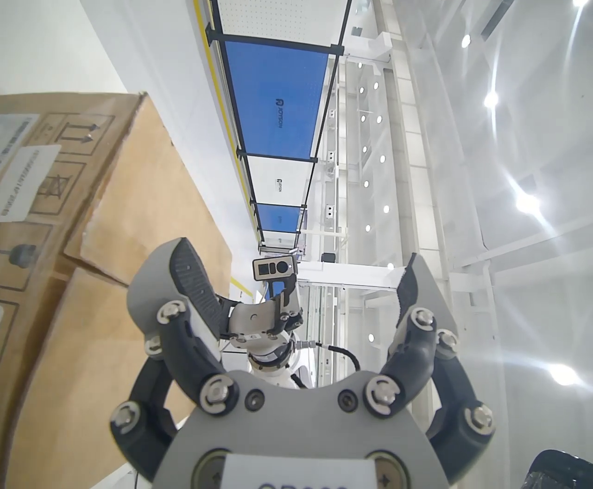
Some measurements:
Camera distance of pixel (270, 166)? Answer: 328.9 centimeters
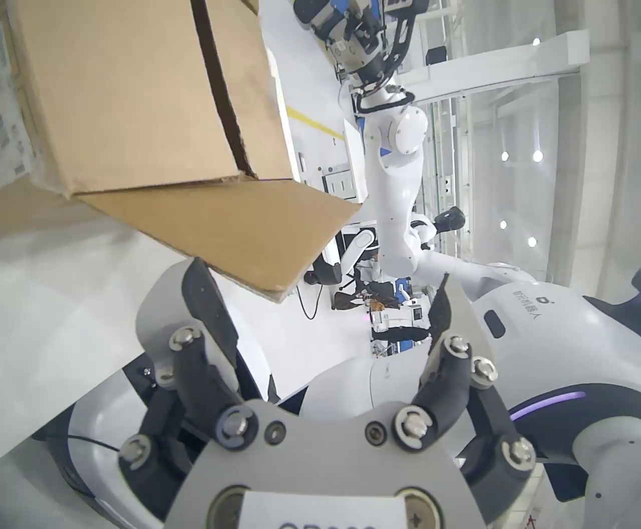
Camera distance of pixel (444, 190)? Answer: 669.5 centimeters
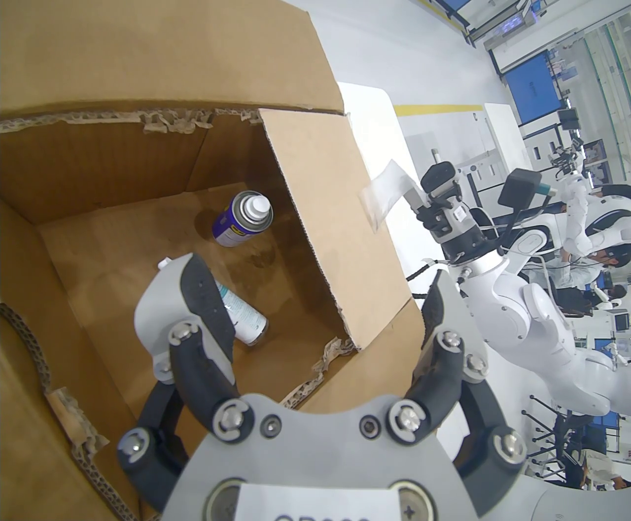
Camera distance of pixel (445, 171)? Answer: 37.2 centimeters
